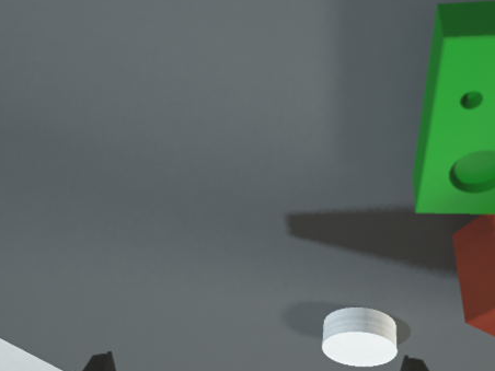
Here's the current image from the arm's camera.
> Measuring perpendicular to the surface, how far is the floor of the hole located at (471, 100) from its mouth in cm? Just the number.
0.5
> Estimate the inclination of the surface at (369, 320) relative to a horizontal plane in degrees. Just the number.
90
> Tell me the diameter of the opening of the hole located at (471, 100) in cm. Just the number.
0.6
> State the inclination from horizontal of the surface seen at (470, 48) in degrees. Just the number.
0
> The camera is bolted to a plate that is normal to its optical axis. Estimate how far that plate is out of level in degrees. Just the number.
46
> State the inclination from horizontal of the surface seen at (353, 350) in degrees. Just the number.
0
